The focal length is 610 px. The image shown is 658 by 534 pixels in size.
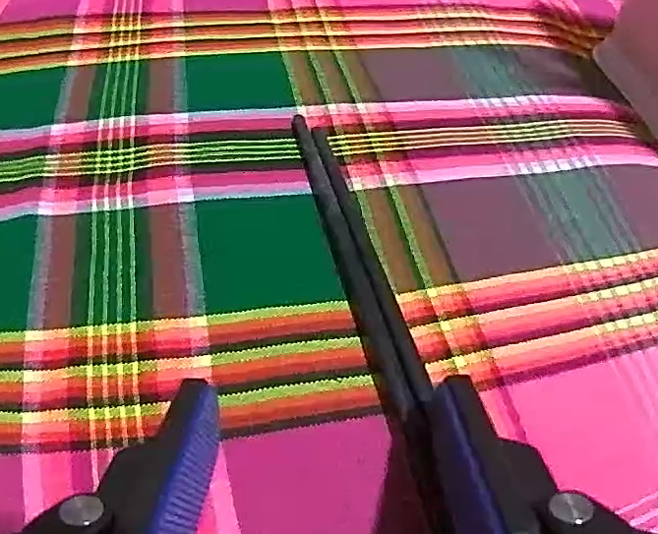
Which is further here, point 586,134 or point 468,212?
point 586,134

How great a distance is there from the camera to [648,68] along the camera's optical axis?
223 mm

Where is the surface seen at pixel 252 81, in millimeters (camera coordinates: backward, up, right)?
(-201, 64, -27)

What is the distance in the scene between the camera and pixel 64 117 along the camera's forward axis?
17.9 centimetres

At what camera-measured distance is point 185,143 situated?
0.584 ft

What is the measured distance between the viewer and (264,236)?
0.523 feet

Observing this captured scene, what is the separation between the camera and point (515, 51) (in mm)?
236

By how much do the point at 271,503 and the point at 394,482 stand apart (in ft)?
0.09

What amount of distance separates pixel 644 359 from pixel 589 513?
0.09m

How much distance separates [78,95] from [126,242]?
6.9cm

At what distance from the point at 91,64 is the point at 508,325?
0.17 meters

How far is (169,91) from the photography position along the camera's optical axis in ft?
0.63

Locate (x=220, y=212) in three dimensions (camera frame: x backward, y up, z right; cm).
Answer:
(-16.3, 1.5, -2.9)

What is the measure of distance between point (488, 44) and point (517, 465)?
197 millimetres

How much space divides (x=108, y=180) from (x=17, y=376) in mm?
65

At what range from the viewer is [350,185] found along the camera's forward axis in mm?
175

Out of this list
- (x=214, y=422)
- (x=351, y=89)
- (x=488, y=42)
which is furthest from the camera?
(x=488, y=42)

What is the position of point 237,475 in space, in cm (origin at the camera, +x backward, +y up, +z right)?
(-12.0, -4.4, -1.9)

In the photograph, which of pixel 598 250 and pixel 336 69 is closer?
pixel 598 250

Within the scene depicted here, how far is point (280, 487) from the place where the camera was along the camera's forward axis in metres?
0.12

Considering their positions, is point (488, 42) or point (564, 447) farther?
point (488, 42)

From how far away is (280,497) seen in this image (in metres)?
0.12

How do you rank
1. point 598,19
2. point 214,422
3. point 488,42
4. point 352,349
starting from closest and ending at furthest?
point 214,422 → point 352,349 → point 488,42 → point 598,19
